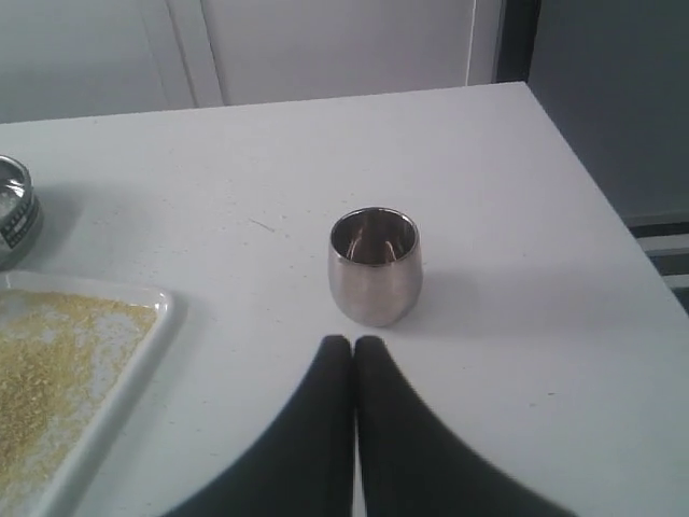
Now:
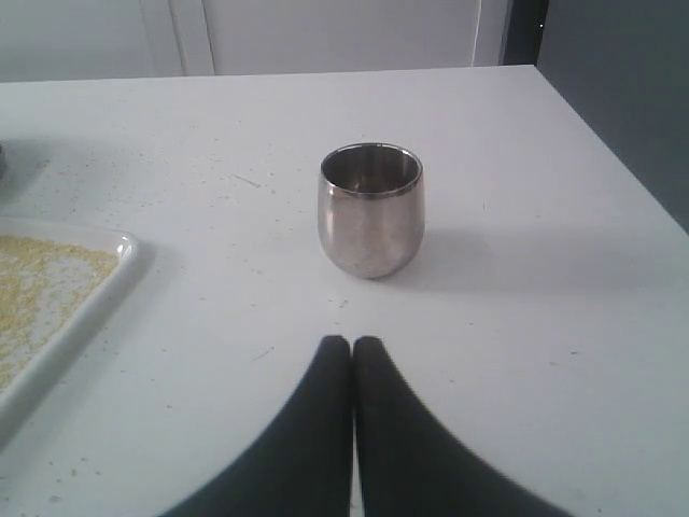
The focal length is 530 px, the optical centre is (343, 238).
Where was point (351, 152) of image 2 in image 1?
[354, 219]
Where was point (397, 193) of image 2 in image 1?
[397, 261]
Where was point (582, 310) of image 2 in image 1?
[559, 353]
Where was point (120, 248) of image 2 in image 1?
[157, 304]
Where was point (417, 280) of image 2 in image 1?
[417, 326]
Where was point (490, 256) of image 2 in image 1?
[481, 300]
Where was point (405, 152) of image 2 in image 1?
[404, 217]
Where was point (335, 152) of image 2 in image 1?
[340, 220]
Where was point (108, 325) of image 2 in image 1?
[154, 379]
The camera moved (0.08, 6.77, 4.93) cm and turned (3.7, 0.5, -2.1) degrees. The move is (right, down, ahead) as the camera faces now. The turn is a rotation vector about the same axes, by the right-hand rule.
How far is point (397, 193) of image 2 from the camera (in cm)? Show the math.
Same point in image 1: (397, 261)
Lens distortion: small
With the camera's turn undone = (397, 261) rotated by (-3.7, -0.5, 2.1) degrees = (391, 297)
Parallax in y = 297 - 193 = 104 px
Pixels from centre = 297 - 238 = 59 px
Depth = (focal length · move down - pixels from centre · move ahead) / parallax = (530 · 6.77 - 59 · 4.93) / 104 = (3588.1 - 290.87) / 104 = 3297.23 / 104 = 31.7 cm
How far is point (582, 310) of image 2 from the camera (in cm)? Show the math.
Same point in image 1: (559, 353)
Lens distortion: small
With the camera's turn undone = (559, 353) rotated by (-3.7, -0.5, 2.1) degrees = (552, 397)
Parallax in y = 397 - 310 = 87 px
Pixels from centre = 397 - 238 = 159 px
Depth = (focal length · move down - pixels from centre · move ahead) / parallax = (530 · 6.77 - 159 · 4.93) / 87 = (3588.1 - 783.87) / 87 = 2804.23 / 87 = 32.2 cm
